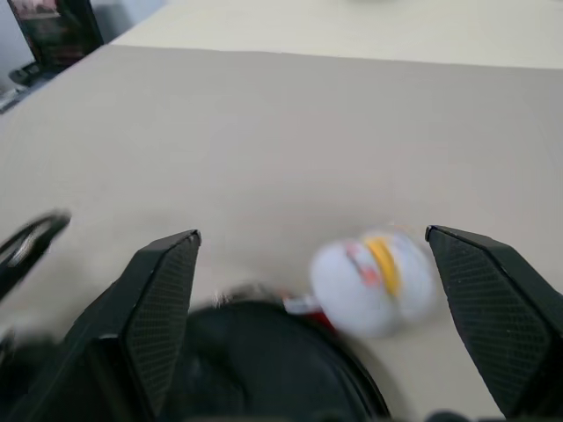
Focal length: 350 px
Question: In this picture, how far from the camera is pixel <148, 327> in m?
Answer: 0.067 meters

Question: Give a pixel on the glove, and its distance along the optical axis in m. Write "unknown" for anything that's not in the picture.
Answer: unknown

